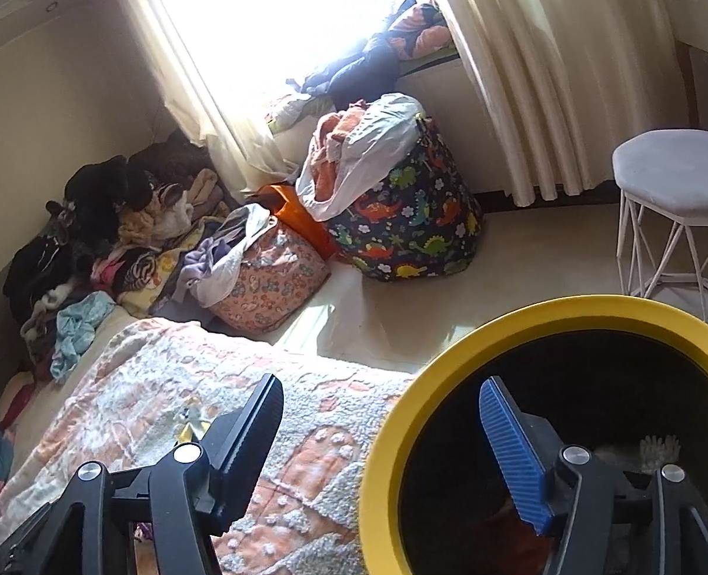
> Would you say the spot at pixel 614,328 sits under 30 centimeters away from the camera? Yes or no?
Yes
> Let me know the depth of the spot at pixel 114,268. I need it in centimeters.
147.4 centimeters
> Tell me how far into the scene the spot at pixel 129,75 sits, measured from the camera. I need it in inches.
76.1 inches
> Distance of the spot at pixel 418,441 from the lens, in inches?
9.2 inches
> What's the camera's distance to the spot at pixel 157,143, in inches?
69.3 inches
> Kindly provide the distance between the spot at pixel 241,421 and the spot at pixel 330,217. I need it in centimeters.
102.9 centimeters
